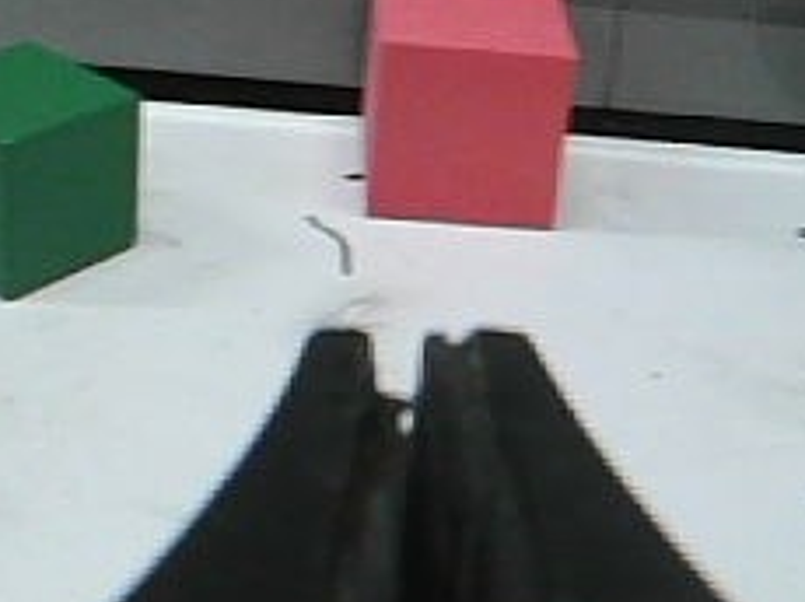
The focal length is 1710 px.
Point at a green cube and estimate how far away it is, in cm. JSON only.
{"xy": [19, 141], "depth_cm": 44.4}
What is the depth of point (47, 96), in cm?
46.7
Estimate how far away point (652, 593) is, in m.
0.08
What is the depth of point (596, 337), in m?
0.48
